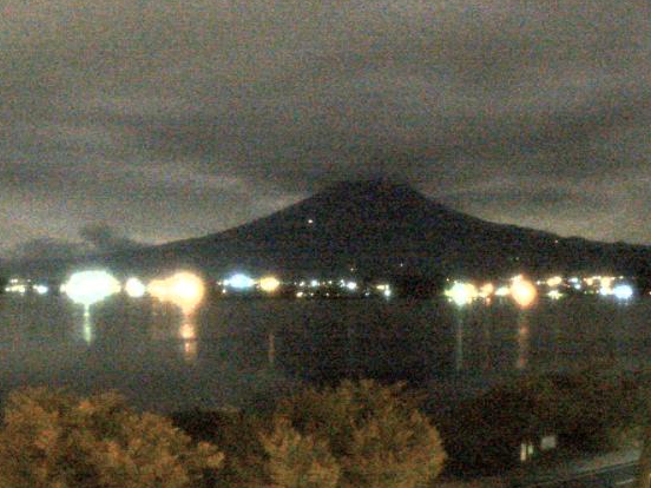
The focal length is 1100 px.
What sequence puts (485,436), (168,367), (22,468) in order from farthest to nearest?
(168,367) → (485,436) → (22,468)

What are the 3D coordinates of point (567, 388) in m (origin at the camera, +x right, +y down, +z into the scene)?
(5.16, 3.08, 23.27)

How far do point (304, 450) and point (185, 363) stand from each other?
192 feet

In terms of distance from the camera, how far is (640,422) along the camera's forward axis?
21.5 meters

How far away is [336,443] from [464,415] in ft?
37.0

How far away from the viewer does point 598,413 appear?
2157cm

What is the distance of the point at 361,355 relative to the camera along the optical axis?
2991 inches

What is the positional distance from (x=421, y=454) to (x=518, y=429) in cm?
952

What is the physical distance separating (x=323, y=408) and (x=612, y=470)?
24.1 ft

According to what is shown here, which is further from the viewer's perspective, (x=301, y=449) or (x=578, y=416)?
(x=578, y=416)

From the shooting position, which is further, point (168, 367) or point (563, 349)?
point (563, 349)

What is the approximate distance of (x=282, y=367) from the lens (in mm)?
64683

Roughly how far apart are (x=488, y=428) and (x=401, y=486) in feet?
31.8

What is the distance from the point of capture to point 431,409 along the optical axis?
1163 inches

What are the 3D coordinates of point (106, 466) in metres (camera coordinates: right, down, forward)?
(-2.03, 2.07, 10.17)

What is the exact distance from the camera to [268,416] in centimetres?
1366

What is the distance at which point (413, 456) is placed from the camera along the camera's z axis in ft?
38.9

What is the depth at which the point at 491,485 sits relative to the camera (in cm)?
1627

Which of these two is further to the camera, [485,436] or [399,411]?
[485,436]

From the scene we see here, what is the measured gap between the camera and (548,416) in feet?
71.5

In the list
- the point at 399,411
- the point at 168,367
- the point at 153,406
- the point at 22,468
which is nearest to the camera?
the point at 22,468

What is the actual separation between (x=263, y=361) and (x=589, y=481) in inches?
2122

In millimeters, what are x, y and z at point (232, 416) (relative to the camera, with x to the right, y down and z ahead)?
(-1192, 2224, 14091)
